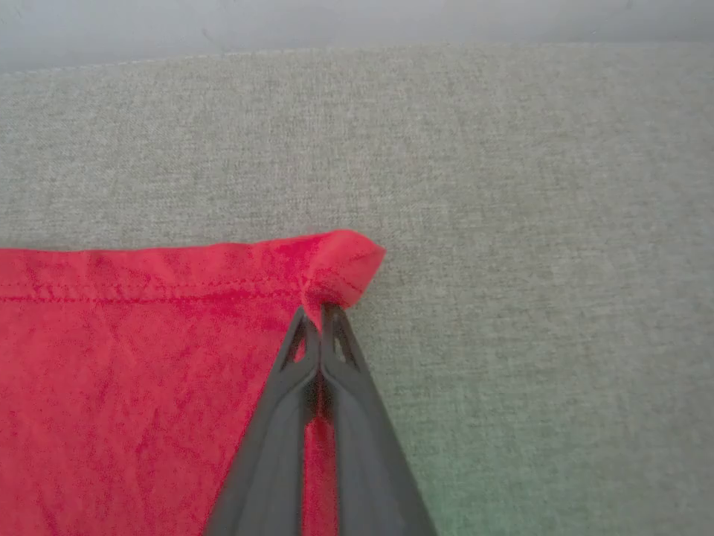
depth check: the garment near (69, 372) vs the spot at (38, 203), which is farther Answer: the spot at (38, 203)
Between the spot at (38, 203) and the garment near (69, 372), what's the distance? In millimeters, please. Answer: 72 millimeters
Work out how far the spot at (503, 304) is from the spot at (39, 226). In millimeters, please. Answer: 177 millimeters
Which is nearer to the camera, would you say: the spot at (666, 115) or the spot at (39, 226)? Answer: the spot at (39, 226)
what is distance of the spot at (123, 349) to the camera
In millimeters, please. Answer: 119 millimeters
What's the camera's distance to the spot at (71, 440)? In millimeters, please. Answer: 105 millimeters
Based on this photo, what's the distance between the spot at (123, 349) and the spot at (71, 440)? In millimeters, please. Answer: 31 millimeters
